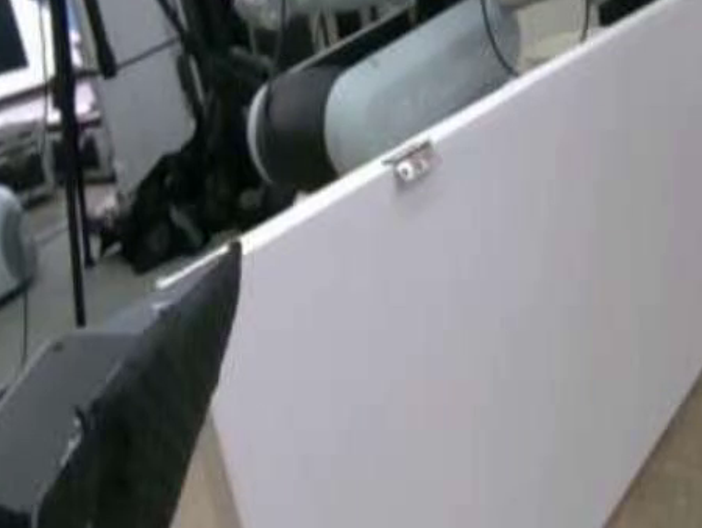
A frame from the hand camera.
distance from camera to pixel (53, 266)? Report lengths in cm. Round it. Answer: About 252 cm.
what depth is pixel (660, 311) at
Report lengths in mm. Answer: About 910 mm.
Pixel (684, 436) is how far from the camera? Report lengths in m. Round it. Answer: Around 0.94 m.
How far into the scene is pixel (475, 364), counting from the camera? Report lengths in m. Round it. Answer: Roughly 0.66 m.
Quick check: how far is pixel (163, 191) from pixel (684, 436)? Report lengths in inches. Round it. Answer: Around 66 in, point to point.
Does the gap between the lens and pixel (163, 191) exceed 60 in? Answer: yes
